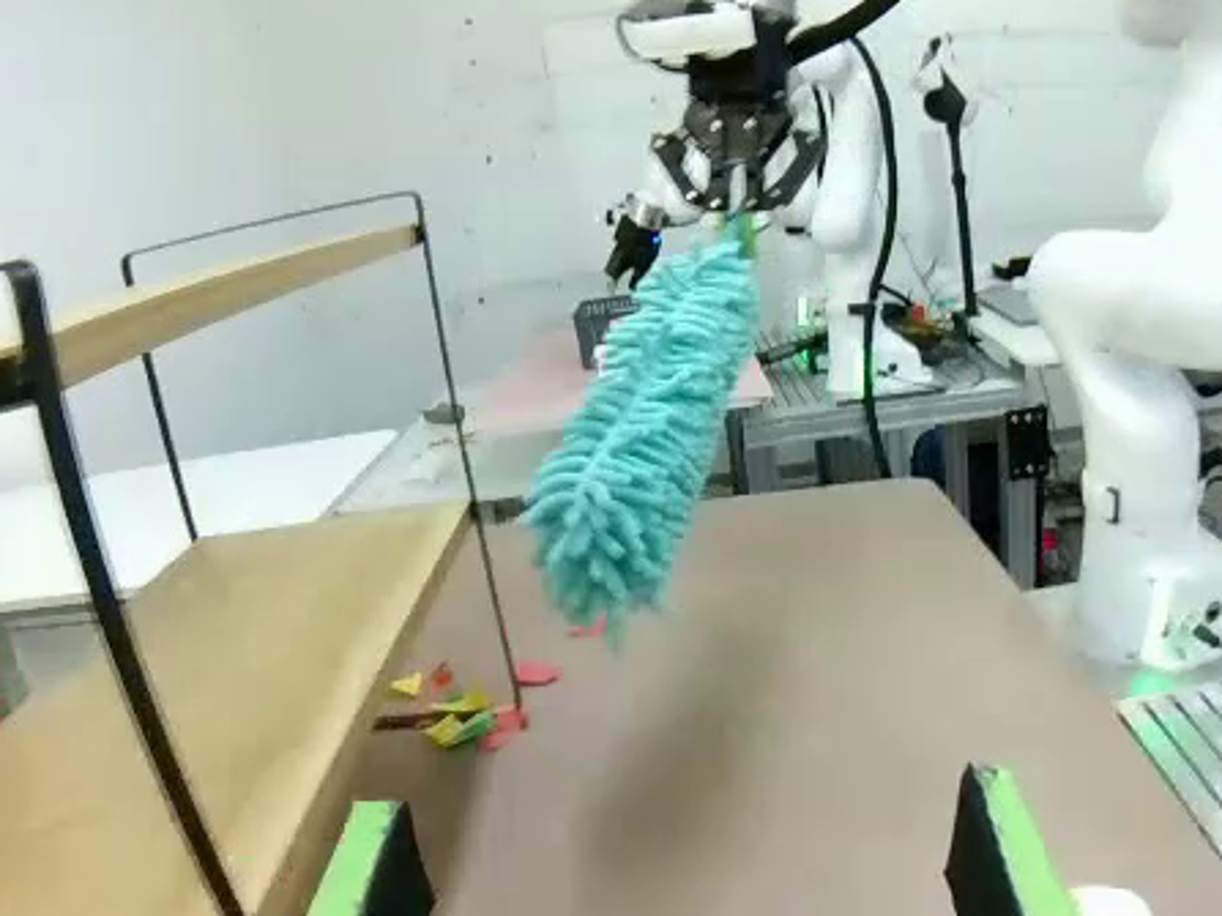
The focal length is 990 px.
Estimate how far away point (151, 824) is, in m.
0.324
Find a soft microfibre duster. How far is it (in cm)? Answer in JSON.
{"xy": [616, 493], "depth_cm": 46.5}
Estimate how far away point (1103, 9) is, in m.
3.151
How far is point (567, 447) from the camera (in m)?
0.495
